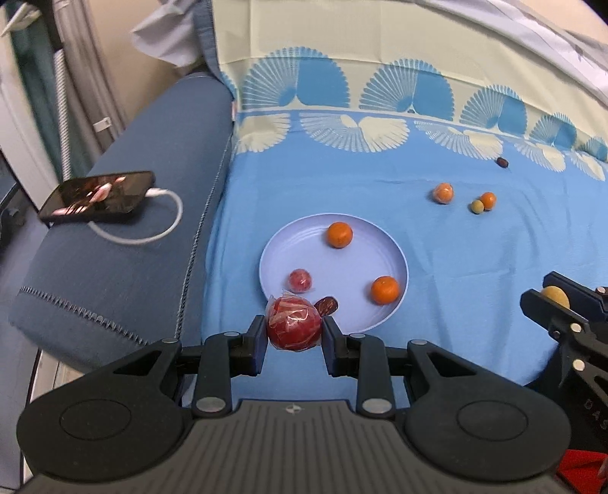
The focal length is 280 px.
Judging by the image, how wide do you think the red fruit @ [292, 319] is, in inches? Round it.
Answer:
Around 1 inch, I'd say.
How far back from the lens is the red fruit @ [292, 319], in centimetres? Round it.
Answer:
About 14 centimetres.
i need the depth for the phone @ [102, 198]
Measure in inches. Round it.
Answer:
The phone @ [102, 198] sits about 10 inches away.
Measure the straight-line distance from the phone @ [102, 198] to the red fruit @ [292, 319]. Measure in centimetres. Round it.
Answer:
Roughly 27 centimetres in a straight line.
